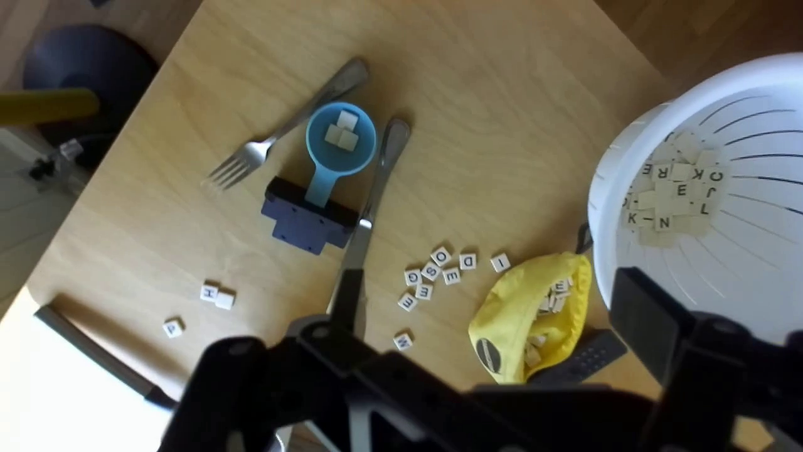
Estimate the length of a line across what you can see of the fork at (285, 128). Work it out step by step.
True span: about 20.6 cm
Edge pixels: (216, 184), (365, 64)
Span in the image = sqrt((365 - 216)^2 + (184 - 64)^2) = 191 px
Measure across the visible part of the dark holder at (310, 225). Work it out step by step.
True span: about 9.2 cm
Edge pixels: (265, 202), (348, 239)
Span in the image = sqrt((348 - 265)^2 + (239 - 202)^2) = 91 px
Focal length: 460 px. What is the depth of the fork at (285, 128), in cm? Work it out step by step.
Distance = focal length * true span / span in the image = 460 * 20.6 / 191 = 49.6 cm
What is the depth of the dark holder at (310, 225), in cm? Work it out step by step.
Distance = focal length * true span / span in the image = 460 * 9.2 / 91 = 46.5 cm
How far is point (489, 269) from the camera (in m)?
0.547
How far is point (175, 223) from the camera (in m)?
0.517
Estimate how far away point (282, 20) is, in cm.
45.4
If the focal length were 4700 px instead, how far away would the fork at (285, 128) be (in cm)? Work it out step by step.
Distance = focal length * true span / span in the image = 4700 * 20.6 / 191 = 506.9 cm
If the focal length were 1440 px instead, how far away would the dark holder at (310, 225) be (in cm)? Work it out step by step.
Distance = focal length * true span / span in the image = 1440 * 9.2 / 91 = 145.6 cm
